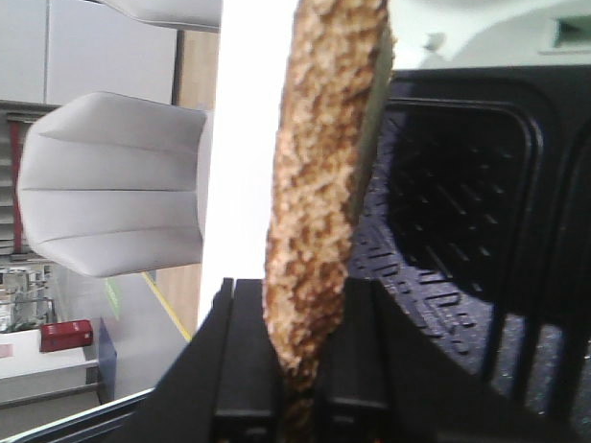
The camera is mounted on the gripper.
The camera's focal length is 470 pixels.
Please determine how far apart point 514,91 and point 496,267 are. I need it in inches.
The Euclidean distance from point 514,91 to point 496,267 measures 2.4in.
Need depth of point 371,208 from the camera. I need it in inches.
The distance between the lens and point 371,208 is 9.1in.
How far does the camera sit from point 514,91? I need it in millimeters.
From where the picture was taken, point 514,91 is about 158mm away.
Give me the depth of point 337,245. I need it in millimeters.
Looking through the camera, point 337,245 is about 83mm away.
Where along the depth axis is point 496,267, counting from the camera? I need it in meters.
Point 496,267 is at a depth of 0.169m.
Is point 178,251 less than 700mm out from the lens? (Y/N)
N
